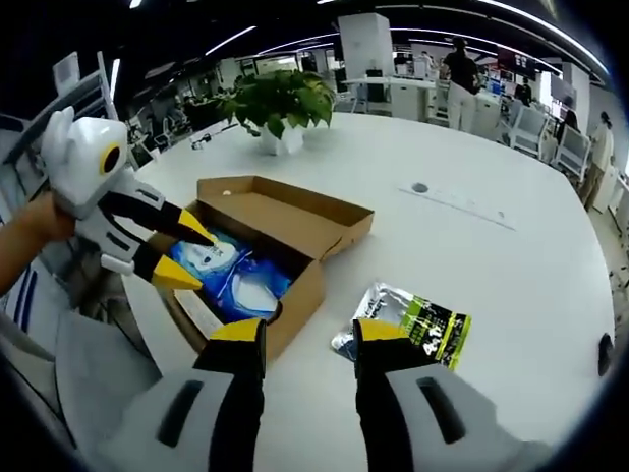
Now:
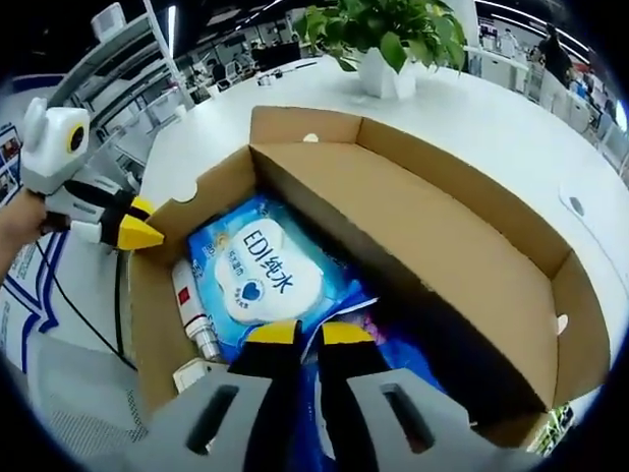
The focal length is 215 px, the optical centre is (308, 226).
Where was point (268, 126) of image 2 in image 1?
[206, 189]
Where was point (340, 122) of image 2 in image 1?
[241, 182]
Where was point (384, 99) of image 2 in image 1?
[279, 155]
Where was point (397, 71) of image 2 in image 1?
[279, 138]
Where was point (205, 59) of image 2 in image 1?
[140, 113]
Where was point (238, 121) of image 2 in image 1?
[182, 183]
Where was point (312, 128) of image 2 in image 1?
[227, 187]
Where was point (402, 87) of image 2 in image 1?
[291, 145]
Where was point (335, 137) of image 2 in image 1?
[240, 190]
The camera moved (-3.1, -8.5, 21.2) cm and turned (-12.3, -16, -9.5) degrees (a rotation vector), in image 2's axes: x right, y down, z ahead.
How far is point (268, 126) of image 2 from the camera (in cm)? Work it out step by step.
In image 1: (206, 189)
Lens distortion: too large to triangulate
Depth by eye ≈ 19.2 cm
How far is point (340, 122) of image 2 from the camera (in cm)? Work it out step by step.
In image 1: (241, 182)
Lens distortion: too large to triangulate
Depth by eye ≈ 23.9 cm
